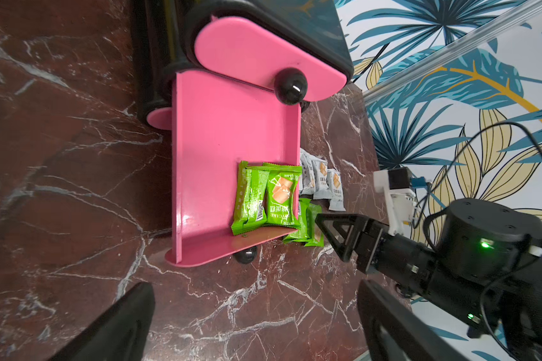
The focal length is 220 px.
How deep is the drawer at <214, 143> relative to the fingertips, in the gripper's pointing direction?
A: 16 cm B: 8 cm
A
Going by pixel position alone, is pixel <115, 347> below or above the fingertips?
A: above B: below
B
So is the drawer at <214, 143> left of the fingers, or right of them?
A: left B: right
A
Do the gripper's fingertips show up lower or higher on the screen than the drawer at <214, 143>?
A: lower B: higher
A
